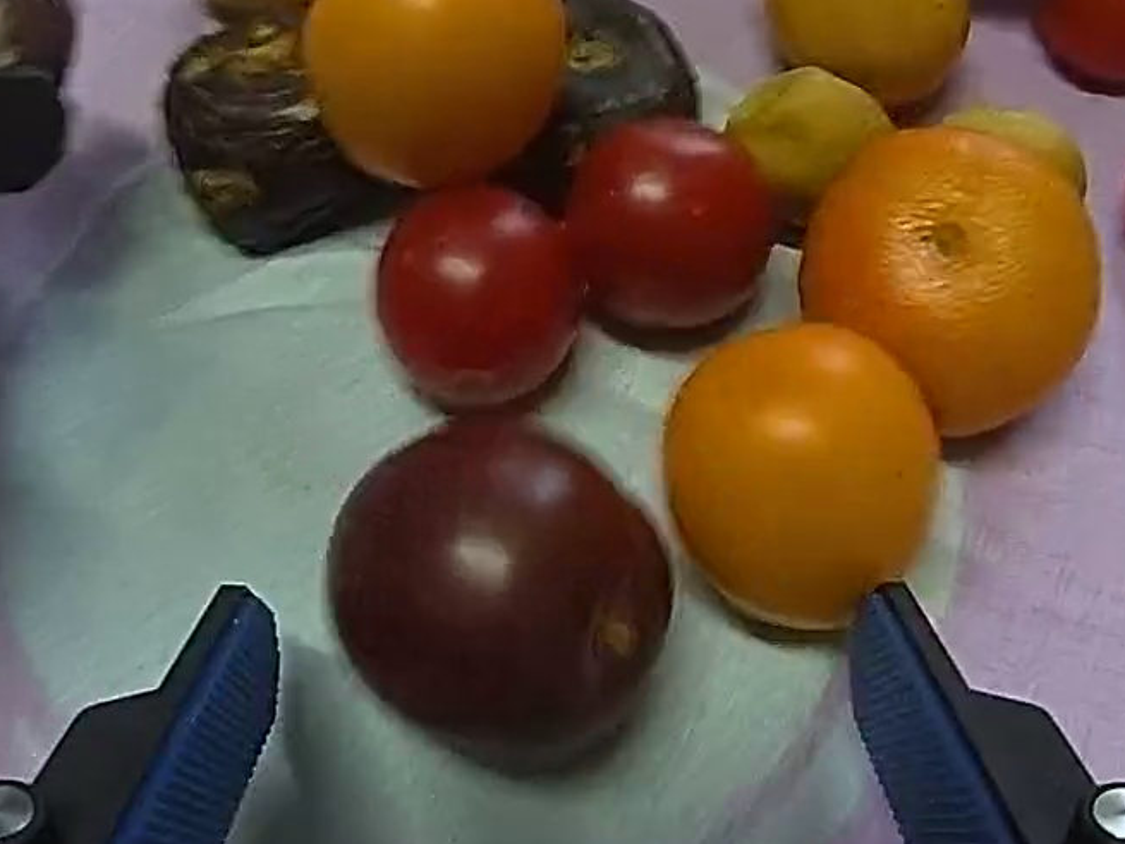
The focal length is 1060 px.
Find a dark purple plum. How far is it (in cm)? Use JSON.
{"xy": [500, 588], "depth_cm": 10.5}
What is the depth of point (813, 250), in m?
0.146
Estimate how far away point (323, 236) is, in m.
0.176
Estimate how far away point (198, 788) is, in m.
0.090
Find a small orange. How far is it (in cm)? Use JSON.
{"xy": [801, 473], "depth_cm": 12.1}
